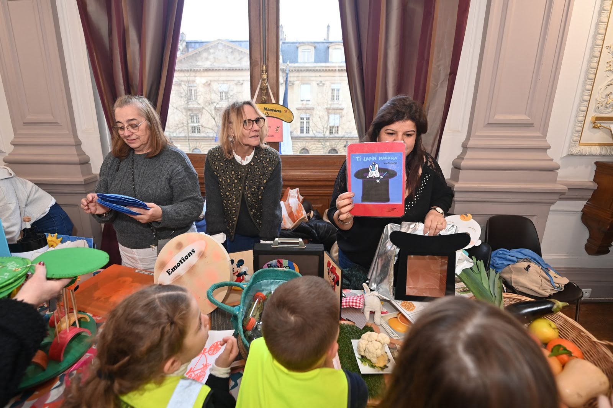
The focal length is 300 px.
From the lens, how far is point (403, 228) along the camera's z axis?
4.53 feet

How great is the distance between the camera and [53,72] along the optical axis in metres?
2.67

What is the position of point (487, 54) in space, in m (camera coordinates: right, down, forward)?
(1.45, -1.20, 2.45)

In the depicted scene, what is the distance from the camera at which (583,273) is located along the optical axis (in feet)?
9.55

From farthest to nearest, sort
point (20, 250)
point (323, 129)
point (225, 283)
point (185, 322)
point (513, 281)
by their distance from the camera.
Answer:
point (323, 129), point (513, 281), point (20, 250), point (225, 283), point (185, 322)

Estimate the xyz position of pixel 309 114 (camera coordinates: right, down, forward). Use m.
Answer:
(0.03, -0.91, 3.10)

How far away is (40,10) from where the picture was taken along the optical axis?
255cm

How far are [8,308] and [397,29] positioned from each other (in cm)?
283

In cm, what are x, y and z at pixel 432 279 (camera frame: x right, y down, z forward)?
(51, 30, 123)

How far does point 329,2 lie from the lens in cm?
279

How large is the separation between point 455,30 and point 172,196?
256cm

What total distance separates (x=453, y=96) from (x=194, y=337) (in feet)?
9.34

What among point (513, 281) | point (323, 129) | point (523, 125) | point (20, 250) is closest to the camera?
point (20, 250)

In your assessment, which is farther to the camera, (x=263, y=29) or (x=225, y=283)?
(x=263, y=29)

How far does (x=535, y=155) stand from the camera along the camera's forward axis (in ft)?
8.33

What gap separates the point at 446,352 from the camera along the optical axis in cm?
50

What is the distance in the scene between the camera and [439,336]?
0.52m

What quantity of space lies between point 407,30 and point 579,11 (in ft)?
4.30

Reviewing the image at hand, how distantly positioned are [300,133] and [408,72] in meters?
1.15

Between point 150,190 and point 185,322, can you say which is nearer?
point 185,322

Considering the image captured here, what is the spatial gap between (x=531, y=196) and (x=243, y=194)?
95.0 inches

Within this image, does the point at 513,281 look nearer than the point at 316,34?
Yes

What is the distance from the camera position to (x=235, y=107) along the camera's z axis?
1883mm
